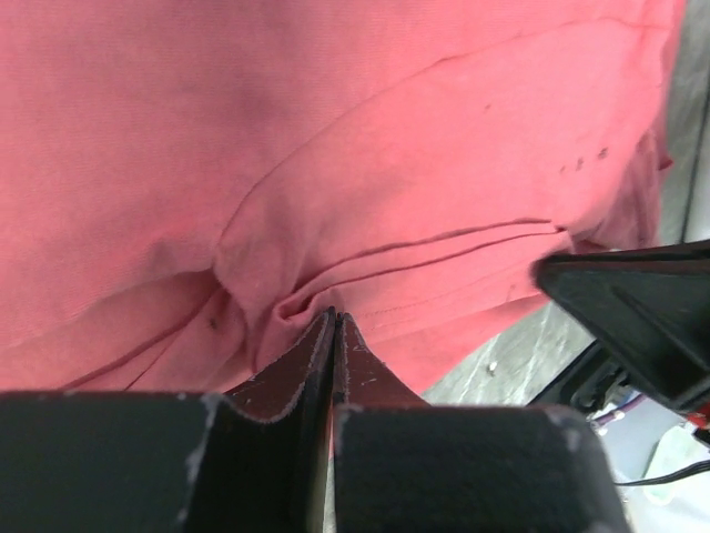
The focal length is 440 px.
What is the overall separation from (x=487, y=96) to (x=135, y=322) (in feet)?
0.426

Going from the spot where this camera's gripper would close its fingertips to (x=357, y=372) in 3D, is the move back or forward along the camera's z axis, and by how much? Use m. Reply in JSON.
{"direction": "back", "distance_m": 0.058}

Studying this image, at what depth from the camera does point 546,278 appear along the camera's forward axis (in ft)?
0.699

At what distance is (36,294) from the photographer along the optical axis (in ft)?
0.329

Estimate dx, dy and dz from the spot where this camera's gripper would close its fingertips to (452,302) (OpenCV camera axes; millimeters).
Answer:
(47, -4, 31)

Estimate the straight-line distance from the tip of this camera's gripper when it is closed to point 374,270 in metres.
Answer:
0.022

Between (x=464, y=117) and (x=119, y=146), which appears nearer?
(x=119, y=146)

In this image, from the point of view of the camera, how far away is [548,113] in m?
0.168

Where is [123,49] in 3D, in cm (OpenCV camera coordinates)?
(-5.0, -4.8, 9.4)

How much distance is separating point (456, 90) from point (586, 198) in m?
0.109

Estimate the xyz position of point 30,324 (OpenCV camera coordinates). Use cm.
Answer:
(-7.6, 1.3, 10.1)

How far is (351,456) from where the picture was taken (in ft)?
0.102

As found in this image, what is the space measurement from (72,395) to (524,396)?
0.315 meters

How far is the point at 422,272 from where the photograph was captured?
0.165m

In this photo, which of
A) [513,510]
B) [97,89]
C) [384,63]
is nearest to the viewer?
[513,510]

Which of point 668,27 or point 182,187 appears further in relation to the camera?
point 668,27

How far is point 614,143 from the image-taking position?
0.201m

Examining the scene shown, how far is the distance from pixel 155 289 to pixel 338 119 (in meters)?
0.069

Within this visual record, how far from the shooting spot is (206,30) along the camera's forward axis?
3.89 inches

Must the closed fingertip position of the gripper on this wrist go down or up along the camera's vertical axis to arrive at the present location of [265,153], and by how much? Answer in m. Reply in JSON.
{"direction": "up", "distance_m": 0.048}

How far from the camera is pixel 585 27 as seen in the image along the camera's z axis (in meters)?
0.158

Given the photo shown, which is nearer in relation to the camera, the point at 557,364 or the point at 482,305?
the point at 482,305

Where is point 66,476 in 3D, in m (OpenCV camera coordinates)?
(-0.020, 0.015, 0.030)

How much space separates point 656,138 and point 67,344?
0.942 feet

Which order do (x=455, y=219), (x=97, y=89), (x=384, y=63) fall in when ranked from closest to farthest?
1. (x=97, y=89)
2. (x=384, y=63)
3. (x=455, y=219)

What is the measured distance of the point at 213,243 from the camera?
0.109 metres

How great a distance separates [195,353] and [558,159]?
0.163 m
